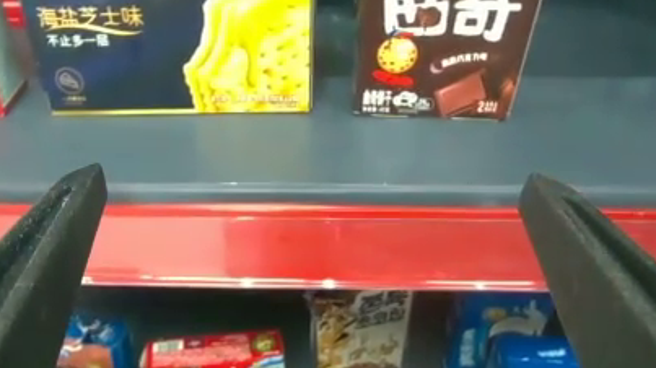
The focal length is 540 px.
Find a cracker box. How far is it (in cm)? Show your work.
Location: (176, 17)
Endpoints: (26, 16), (314, 16)
Size in pixels = 314 - 26 = 288 px
True size: about 16.1 cm
Distance = focal length * true size / size in pixels = 540 * 16.1 / 288 = 30.2 cm
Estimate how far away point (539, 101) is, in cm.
33.9
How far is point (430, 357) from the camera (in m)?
0.679
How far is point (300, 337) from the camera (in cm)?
67.8
